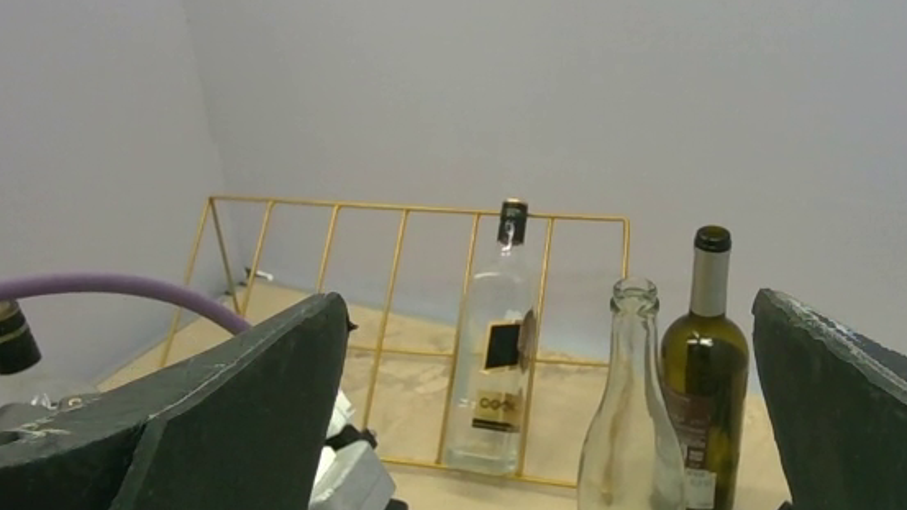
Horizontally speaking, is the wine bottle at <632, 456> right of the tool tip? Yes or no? yes
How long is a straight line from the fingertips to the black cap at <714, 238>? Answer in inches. 16.3in away.
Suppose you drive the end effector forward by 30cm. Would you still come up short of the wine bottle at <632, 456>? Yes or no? no
